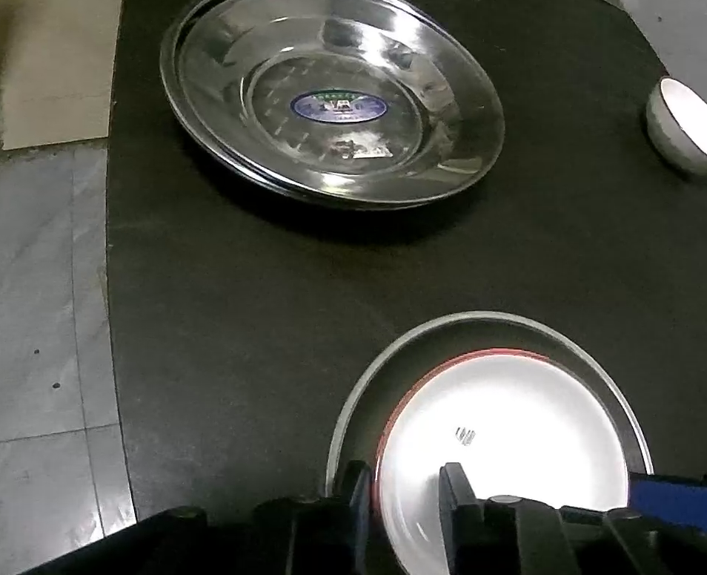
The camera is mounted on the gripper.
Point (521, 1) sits 41.9cm from the camera.
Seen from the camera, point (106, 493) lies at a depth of 82.4cm.
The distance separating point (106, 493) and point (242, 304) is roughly 78.1cm.
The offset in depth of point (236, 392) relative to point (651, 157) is -17.2cm.
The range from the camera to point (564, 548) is 7.8cm.
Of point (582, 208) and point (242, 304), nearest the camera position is point (242, 304).
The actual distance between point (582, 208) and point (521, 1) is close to 22.4cm.
